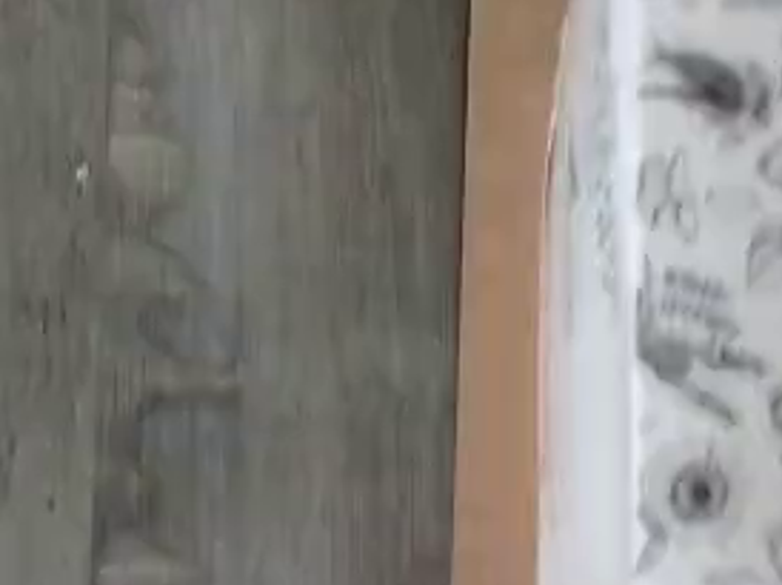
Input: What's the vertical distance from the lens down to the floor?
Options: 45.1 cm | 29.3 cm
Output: 45.1 cm
